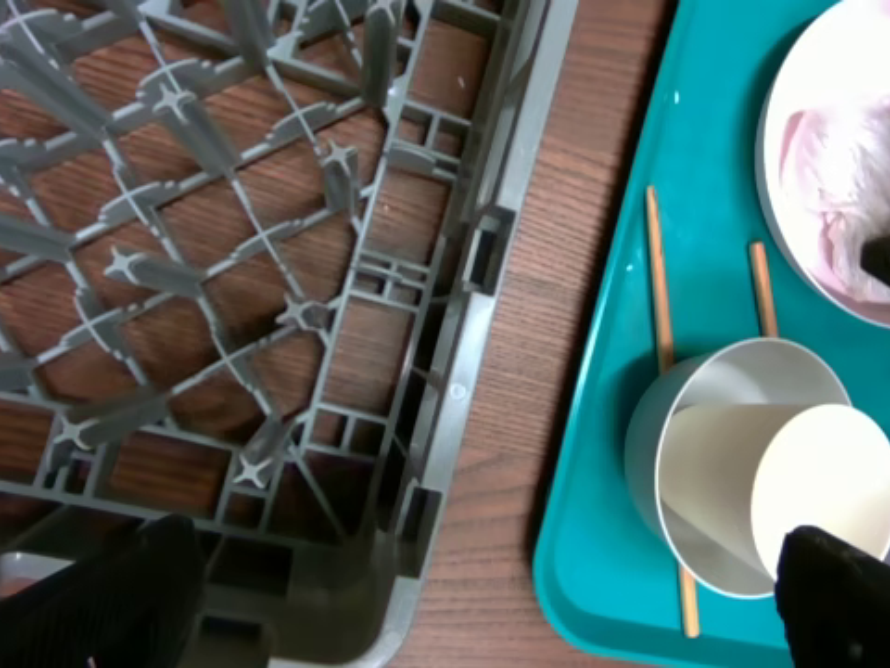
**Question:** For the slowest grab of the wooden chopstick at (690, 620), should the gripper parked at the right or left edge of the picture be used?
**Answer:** left

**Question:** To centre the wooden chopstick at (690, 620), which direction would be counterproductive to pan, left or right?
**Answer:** left

